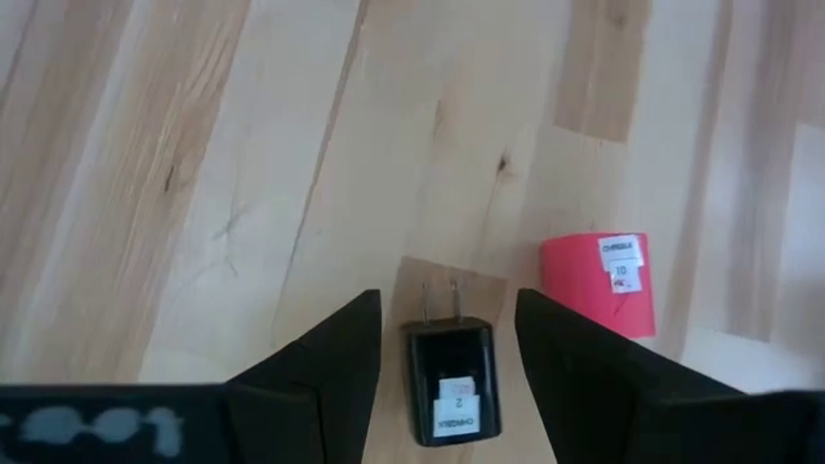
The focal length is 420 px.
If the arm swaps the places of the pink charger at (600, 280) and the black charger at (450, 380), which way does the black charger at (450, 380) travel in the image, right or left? Right.
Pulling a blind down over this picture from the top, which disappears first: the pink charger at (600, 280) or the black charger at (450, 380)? The pink charger.
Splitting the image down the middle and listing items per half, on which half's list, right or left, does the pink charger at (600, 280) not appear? Left.
